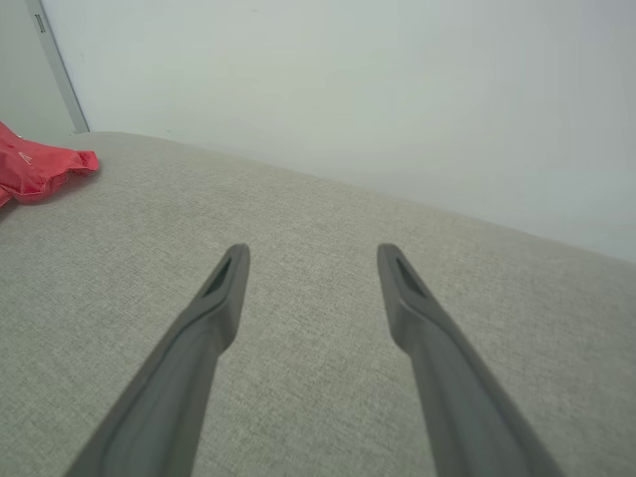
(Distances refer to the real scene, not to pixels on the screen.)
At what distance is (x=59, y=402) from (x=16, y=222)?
0.685 feet

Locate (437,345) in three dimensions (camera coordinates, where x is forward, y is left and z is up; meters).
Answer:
(0.073, -0.027, -0.024)

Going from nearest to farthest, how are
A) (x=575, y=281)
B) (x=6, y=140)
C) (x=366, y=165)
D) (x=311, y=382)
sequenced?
(x=311, y=382)
(x=575, y=281)
(x=6, y=140)
(x=366, y=165)

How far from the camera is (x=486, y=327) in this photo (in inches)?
7.73

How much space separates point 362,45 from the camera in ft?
1.370

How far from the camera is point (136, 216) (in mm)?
284

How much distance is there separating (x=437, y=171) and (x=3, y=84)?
1001 mm

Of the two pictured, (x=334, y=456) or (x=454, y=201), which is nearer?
(x=334, y=456)

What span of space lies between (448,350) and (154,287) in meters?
0.199

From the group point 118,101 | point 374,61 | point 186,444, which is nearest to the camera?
point 186,444

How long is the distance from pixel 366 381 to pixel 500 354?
79mm

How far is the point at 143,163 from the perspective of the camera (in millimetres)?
392

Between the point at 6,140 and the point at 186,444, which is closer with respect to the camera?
the point at 186,444

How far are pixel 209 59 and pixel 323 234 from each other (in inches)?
17.70

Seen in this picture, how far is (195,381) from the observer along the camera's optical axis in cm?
6.6

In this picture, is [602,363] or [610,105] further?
[610,105]

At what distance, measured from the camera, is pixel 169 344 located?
0.069 m

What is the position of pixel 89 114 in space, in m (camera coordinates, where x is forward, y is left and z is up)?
(0.805, 0.590, 0.320)

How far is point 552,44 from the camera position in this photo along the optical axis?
1.080 ft

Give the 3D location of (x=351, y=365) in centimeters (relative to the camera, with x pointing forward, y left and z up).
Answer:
(17.4, -1.8, -6.8)

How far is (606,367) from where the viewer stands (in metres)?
0.176

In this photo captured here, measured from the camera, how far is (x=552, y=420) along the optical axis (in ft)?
0.501

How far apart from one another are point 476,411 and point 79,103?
105.8cm
